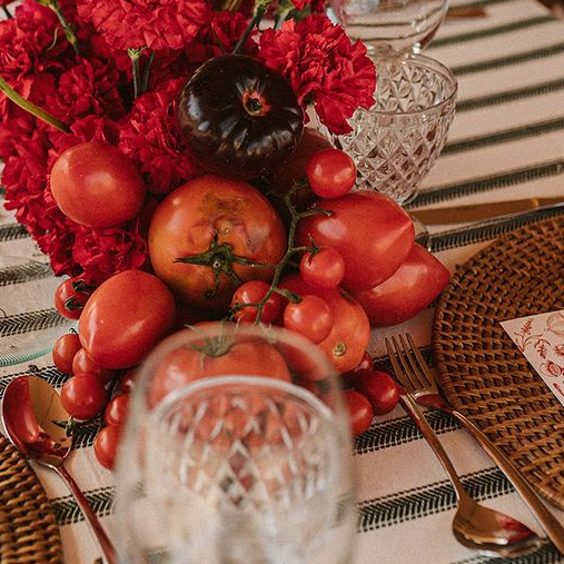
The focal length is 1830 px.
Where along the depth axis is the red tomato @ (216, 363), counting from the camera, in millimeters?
Measured from the camera, the red tomato @ (216, 363) is 842 mm away.
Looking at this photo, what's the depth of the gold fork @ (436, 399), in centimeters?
The gold fork @ (436, 399) has a depth from the camera of 104.5 cm.
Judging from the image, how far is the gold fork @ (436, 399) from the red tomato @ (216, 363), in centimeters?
The distance of the gold fork @ (436, 399) from the red tomato @ (216, 363) is about 25.0 cm.
